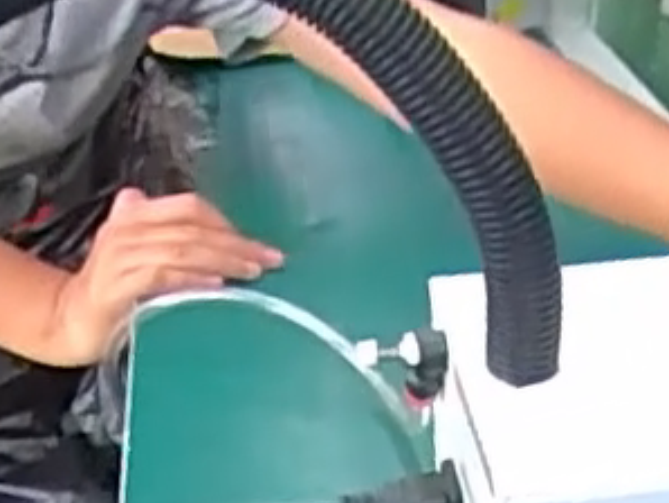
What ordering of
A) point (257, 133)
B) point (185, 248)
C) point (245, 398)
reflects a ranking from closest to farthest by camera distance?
1. point (245, 398)
2. point (185, 248)
3. point (257, 133)

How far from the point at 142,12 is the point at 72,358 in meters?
0.244

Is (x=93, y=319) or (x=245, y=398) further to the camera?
(x=93, y=319)

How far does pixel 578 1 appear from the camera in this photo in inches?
49.40

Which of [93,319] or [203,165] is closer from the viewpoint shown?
[93,319]

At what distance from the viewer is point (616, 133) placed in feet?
2.506

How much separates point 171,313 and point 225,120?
36.3cm

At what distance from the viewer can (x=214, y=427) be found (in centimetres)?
70.8

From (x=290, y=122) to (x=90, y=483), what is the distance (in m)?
0.297

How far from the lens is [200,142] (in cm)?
108.5

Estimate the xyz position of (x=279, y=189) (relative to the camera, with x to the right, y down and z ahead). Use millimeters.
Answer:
(-39, -44, 991)

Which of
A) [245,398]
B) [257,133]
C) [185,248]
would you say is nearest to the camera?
[245,398]

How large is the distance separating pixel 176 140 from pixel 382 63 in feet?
2.147

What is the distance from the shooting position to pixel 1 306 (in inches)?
33.79

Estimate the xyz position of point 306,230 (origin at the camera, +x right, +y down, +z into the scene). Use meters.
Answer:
(-0.017, -0.013, 0.860)

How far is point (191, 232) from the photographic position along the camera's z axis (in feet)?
2.711

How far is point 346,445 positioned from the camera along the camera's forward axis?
0.704m

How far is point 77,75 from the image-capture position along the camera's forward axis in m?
0.964

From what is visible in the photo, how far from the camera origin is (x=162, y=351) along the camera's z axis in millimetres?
716

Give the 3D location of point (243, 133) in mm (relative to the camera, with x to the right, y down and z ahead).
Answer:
(-69, -89, 1058)

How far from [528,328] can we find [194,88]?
648mm

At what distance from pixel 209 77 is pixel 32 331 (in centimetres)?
31.9
